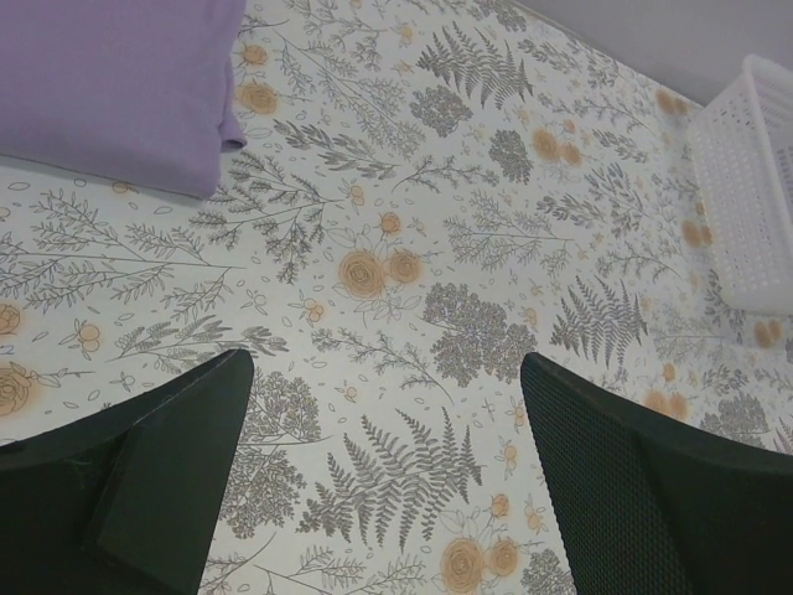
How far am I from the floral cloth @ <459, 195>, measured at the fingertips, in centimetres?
Distance is 33.7 cm.
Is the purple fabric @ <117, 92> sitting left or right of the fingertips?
Easy: left.
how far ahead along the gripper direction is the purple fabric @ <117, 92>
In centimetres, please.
22.5 cm or so.
